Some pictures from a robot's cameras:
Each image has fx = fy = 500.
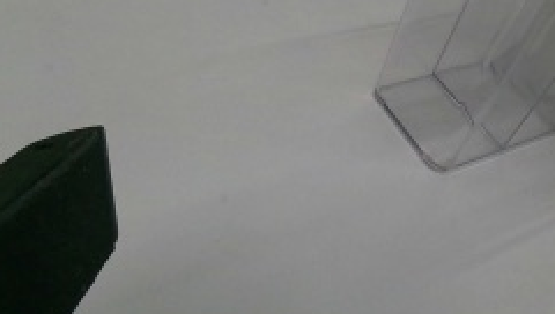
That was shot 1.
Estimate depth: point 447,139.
About 0.222 metres.
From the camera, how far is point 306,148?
About 0.228 metres.
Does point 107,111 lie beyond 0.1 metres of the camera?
Yes.
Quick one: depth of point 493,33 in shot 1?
That's 0.181 metres.
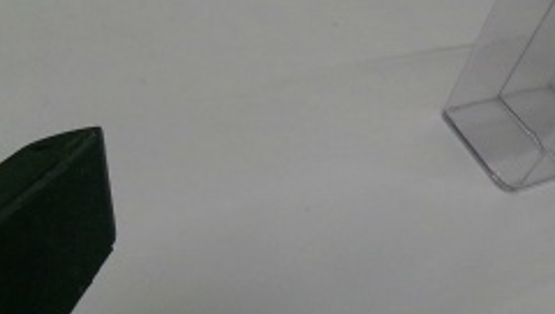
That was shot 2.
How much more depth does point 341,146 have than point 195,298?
I'd say 0.056 metres.
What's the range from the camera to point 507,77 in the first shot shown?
Close to 0.186 metres.
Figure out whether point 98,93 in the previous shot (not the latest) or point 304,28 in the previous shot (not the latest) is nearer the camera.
I'd say point 98,93 in the previous shot (not the latest).
